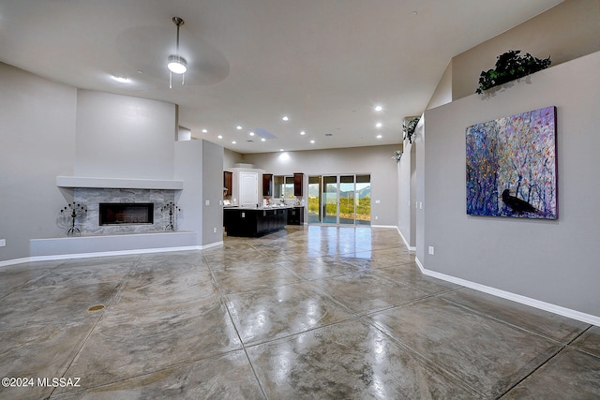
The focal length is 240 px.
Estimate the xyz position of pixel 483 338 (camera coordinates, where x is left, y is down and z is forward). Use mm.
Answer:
(-1702, 1288, 2266)

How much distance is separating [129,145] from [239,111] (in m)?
2.82

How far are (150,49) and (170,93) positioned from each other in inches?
70.9

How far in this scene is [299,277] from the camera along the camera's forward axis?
13.0 feet

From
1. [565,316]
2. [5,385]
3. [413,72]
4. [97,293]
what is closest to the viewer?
[5,385]

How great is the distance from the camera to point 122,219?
5.97 m

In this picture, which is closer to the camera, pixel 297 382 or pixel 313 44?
pixel 297 382

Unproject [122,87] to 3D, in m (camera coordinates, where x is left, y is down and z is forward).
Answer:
(3.89, -2.47, 5.35)

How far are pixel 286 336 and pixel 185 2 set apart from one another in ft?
12.9

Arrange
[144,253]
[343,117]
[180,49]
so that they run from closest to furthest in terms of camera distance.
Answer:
[180,49] < [144,253] < [343,117]

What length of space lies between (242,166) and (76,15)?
29.3 feet

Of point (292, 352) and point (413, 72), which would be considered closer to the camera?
point (292, 352)

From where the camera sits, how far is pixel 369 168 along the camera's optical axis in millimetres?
11047

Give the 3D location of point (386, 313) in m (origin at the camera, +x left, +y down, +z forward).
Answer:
(-0.98, 1.28, 2.75)

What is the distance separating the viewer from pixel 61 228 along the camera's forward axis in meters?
5.19

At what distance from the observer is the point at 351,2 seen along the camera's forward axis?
293 centimetres

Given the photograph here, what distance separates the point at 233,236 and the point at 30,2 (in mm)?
6497

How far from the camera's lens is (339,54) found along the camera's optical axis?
159 inches

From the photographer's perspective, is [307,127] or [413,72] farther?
[307,127]

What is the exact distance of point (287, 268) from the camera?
4.50 metres

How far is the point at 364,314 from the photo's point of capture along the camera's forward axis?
2.72 meters

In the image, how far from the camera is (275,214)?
30.8 ft

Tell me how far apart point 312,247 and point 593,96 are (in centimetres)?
530
